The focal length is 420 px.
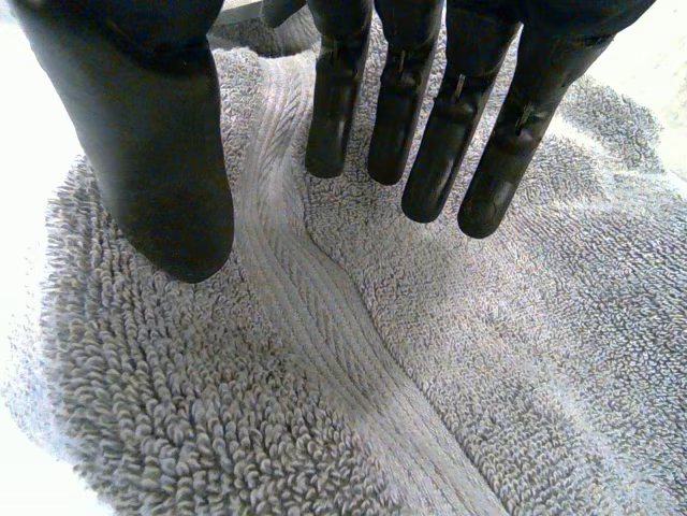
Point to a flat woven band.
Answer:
(322, 343)

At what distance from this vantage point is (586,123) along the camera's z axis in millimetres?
255
